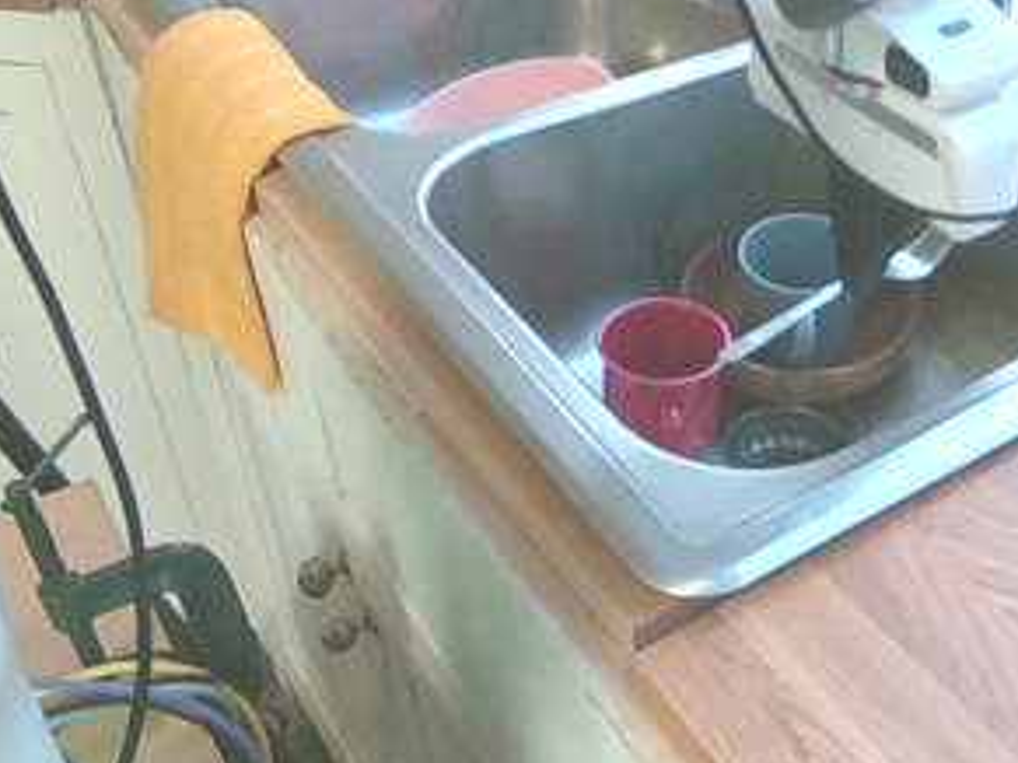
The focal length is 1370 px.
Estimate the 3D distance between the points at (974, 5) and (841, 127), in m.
0.109
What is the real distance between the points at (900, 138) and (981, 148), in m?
0.055
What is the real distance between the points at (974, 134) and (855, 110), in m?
0.091
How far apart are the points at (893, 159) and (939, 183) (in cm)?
3.6
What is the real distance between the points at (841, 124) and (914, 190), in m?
0.065
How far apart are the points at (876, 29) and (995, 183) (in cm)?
10.1
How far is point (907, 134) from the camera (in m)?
0.727
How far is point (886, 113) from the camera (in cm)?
73.6
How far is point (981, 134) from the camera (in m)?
0.685
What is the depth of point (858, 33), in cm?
69.0
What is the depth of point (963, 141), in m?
0.680
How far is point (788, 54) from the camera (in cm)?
79.5
